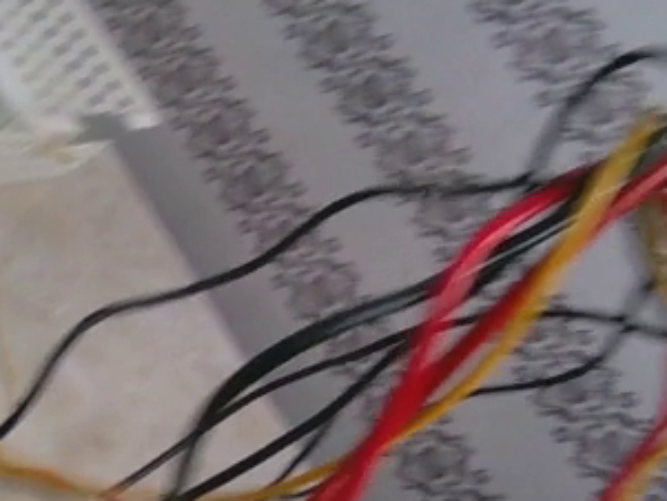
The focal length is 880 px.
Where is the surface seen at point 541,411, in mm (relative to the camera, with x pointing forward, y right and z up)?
(752, 170, -135)

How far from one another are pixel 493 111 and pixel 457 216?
0.290 ft

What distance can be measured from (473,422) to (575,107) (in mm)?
268

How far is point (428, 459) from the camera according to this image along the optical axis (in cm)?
77.1

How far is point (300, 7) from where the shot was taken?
0.800 metres

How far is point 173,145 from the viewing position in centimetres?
82.7

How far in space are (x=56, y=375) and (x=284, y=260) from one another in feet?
1.167

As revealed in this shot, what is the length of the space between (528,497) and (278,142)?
14.80 inches

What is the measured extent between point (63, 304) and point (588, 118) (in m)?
0.447

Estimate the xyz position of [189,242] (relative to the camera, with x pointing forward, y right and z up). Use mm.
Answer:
(822, -137, 7)

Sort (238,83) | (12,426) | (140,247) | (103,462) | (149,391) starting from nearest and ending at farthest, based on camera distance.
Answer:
(12,426)
(103,462)
(149,391)
(140,247)
(238,83)

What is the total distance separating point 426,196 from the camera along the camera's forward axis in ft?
2.542

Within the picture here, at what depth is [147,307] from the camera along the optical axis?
616mm

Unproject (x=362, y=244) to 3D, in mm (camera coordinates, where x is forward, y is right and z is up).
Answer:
(787, 23, 4)

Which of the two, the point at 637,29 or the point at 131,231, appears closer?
the point at 131,231

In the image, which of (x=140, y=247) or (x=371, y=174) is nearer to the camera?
(x=140, y=247)

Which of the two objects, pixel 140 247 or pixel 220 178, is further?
pixel 220 178

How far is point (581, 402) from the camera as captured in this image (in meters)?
0.745

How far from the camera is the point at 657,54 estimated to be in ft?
2.386

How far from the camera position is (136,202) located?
2.406ft

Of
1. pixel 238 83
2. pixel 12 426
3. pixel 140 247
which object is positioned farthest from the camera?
pixel 238 83

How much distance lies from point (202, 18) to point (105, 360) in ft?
1.335

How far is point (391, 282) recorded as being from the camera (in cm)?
78.1
